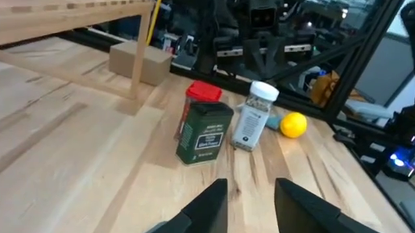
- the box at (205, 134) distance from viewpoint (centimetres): 34.8
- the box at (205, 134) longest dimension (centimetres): 9.1
